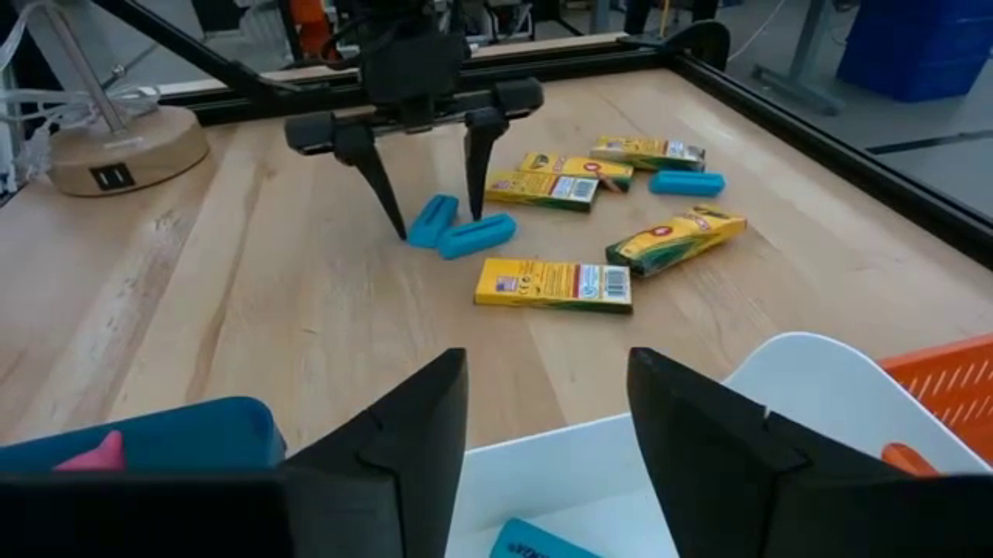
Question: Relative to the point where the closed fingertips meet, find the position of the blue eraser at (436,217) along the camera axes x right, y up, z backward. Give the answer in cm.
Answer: (-5.7, 6.7, -27.1)

